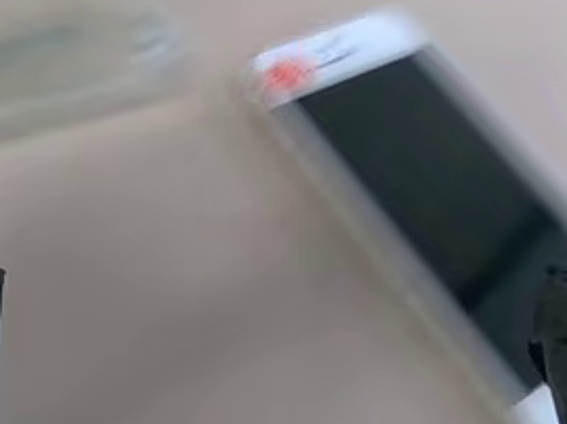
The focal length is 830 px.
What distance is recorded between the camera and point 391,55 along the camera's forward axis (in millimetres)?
219

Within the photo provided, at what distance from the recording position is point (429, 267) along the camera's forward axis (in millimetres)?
184

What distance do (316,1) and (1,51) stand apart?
0.08 m

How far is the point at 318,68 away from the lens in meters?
0.21

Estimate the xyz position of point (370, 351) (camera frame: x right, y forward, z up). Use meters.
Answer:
(0.017, 0.170, -0.028)

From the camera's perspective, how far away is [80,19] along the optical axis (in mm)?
198

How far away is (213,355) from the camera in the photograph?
15.6cm

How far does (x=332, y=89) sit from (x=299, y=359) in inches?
2.90

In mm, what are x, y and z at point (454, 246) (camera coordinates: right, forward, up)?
(37, 189, -8)

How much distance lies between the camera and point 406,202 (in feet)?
0.63

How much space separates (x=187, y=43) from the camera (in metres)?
0.20

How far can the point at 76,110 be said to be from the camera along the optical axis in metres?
0.18

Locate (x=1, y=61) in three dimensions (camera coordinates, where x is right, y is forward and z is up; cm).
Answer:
(-6.4, 18.4, 3.4)

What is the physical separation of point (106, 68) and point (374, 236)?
0.240 ft

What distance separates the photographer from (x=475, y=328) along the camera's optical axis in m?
0.18
